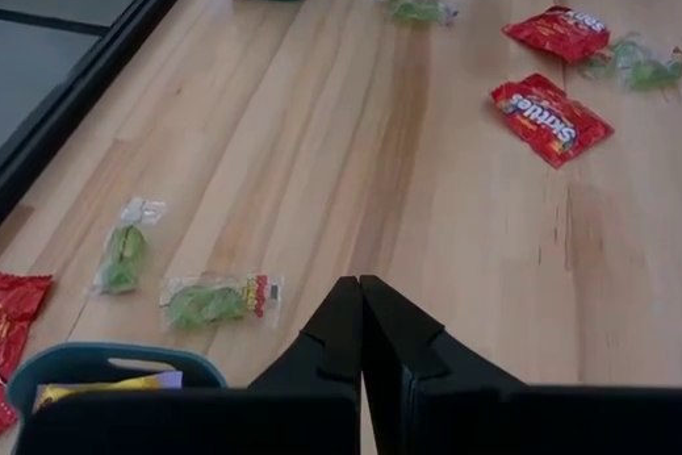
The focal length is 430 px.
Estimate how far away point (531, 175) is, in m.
0.31
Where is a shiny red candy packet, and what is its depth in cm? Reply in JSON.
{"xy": [551, 120], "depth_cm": 32.6}
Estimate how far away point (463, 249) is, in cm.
28.1
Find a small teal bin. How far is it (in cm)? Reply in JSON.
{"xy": [71, 363], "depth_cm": 19.3}
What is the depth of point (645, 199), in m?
0.30
